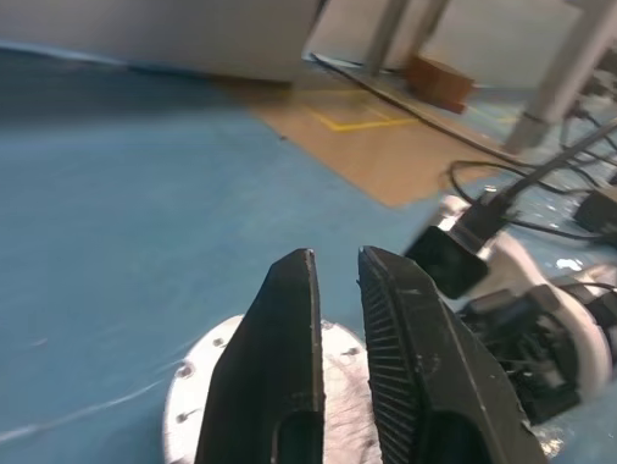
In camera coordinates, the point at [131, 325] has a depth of 256 mm.
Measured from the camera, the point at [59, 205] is 326 mm away.
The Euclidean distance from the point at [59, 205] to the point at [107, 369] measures 151 mm.
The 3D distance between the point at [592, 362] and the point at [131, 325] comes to 226 mm.
